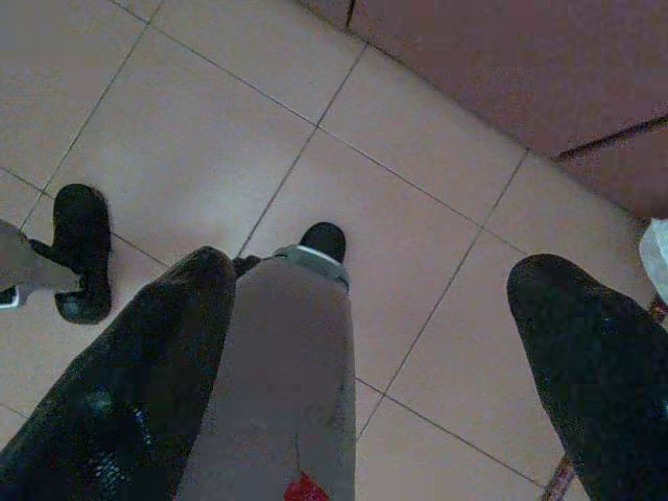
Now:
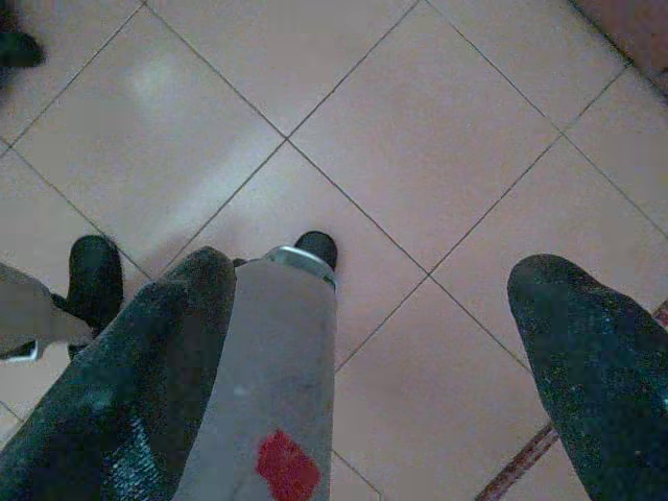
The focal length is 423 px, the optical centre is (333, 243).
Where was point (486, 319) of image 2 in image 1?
[449, 421]
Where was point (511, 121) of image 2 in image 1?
[431, 224]
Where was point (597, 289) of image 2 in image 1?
on the gripper
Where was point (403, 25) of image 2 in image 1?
[303, 154]
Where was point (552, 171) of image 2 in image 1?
[481, 263]
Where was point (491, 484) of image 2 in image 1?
out of view
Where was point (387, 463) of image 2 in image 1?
out of view
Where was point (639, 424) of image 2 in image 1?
on the gripper
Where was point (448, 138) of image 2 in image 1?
[372, 254]
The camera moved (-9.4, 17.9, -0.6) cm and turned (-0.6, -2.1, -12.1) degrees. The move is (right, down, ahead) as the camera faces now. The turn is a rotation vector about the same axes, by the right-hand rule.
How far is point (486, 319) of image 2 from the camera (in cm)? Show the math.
Same point in image 1: (449, 421)
Lens distortion: small
Without the rotation = (449, 421) rotated by (0.6, 2.1, 12.1) degrees = (425, 439)
Shift in y = 439 - 319 = 120 px
Pixels from centre = 439 - 243 = 196 px
Depth = (focal length × move down - pixels from centre × move ahead) / shift = (423 × 17.9 - 196 × (-0.6)) / 120 = (7571.7 - (-117.6)) / 120 = 7689.3 / 120 = 64.1 cm
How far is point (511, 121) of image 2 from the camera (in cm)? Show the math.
Same point in image 1: (431, 224)
Lens distortion: small
Without the rotation = (431, 224) rotated by (0.6, 2.1, 12.1) degrees = (450, 242)
Shift in y = 242 - 121 = 121 px
Pixels from centre = 242 - 243 = -1 px
Depth = (focal length × move down - pixels from centre × move ahead) / shift = (423 × 17.9 - (-1) × (-0.6)) / 121 = (7571.7 - 0.6) / 121 = 7571.1 / 121 = 62.6 cm
